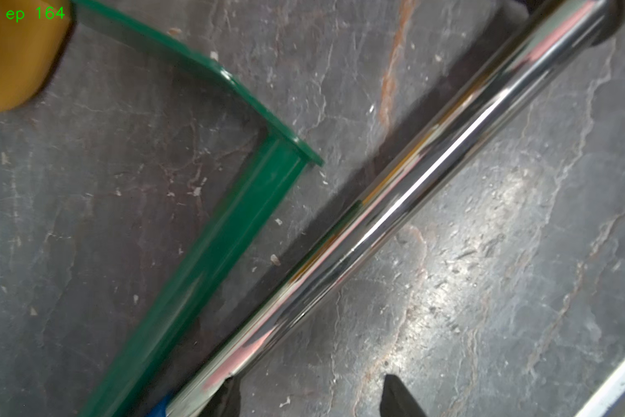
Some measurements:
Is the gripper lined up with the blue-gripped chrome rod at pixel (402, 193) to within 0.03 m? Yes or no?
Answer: No.
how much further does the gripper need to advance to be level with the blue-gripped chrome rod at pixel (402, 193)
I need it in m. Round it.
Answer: About 0.04 m.
